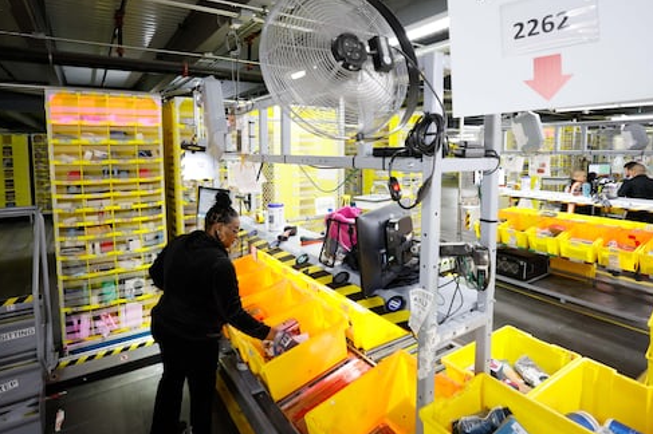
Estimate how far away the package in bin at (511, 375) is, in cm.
180.6
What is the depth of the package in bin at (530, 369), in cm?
189.5
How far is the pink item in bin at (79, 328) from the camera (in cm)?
400.8
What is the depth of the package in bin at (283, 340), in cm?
220.1
